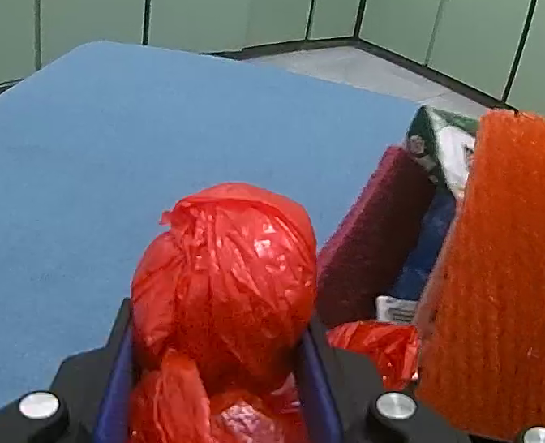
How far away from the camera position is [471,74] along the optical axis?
7.317 ft

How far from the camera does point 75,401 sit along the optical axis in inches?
3.03

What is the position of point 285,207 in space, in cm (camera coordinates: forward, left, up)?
(11.4, -0.3, 0.3)

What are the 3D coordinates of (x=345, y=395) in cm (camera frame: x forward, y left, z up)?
(8.3, -1.3, -3.0)

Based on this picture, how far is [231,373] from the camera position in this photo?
0.324 feet

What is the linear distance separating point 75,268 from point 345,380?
188mm

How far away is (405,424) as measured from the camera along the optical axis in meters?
0.073

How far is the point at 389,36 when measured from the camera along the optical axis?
248.5 cm

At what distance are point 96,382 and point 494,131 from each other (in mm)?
137

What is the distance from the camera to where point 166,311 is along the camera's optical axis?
97 millimetres

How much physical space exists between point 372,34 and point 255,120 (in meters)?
2.406

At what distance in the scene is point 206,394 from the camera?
9.4cm

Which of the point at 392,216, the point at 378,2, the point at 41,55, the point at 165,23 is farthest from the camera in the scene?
the point at 378,2

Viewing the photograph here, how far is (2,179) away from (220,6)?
70.47 inches

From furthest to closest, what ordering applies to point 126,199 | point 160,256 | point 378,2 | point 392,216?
point 378,2
point 126,199
point 392,216
point 160,256

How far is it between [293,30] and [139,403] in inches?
92.91

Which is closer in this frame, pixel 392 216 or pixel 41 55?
pixel 392 216

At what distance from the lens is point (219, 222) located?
0.104m

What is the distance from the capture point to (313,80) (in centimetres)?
51.5

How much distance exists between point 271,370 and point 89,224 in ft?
0.654

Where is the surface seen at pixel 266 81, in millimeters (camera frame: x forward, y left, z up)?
(489, 5, 141)

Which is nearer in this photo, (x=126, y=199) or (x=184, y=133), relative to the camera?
(x=126, y=199)

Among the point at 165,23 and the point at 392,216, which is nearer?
the point at 392,216
